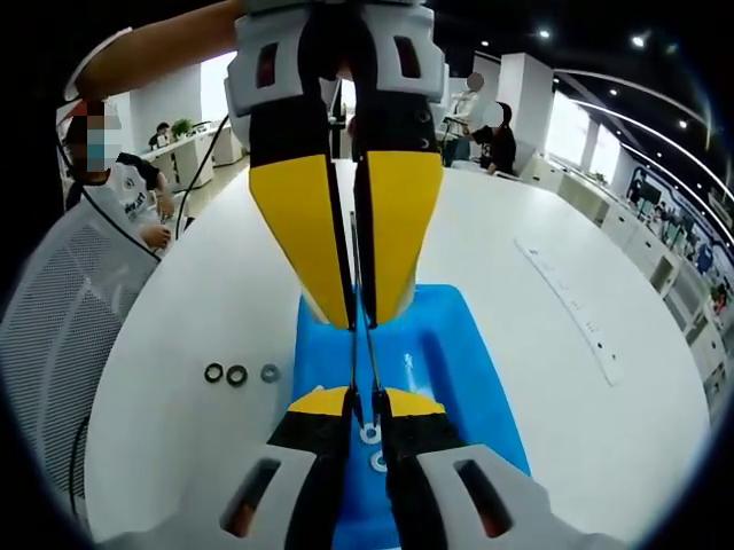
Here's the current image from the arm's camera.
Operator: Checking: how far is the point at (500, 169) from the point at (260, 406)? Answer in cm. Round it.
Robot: 228 cm
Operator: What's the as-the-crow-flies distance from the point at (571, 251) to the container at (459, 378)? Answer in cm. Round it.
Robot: 44 cm
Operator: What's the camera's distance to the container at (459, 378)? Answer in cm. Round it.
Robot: 16 cm
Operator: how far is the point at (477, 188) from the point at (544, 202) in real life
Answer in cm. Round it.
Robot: 28 cm
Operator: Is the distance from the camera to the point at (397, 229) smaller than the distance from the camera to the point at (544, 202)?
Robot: Yes
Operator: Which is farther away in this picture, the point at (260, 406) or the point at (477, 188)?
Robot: The point at (477, 188)
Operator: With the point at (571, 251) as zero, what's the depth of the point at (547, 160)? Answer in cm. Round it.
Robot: 196 cm
